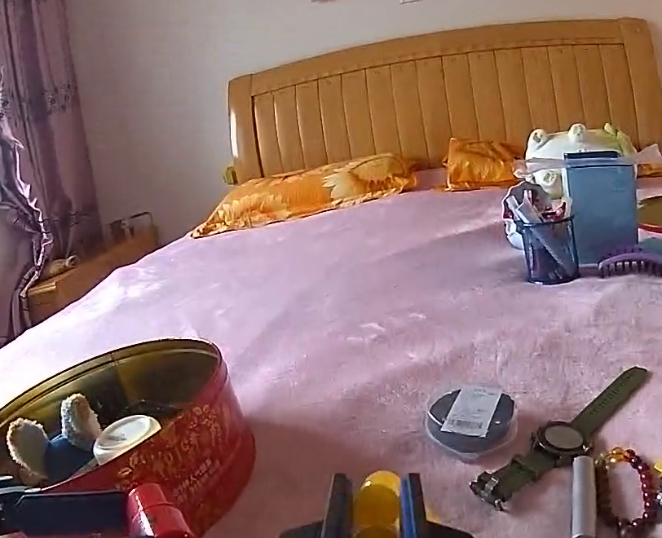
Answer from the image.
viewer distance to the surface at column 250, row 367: 0.56 m
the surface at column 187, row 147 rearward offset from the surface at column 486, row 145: 0.75 m
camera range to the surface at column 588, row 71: 1.63 m
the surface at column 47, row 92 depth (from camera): 2.24 m
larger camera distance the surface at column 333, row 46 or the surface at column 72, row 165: The surface at column 72, row 165
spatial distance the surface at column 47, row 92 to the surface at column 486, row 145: 2.19 m
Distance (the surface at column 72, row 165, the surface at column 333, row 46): 1.53 m
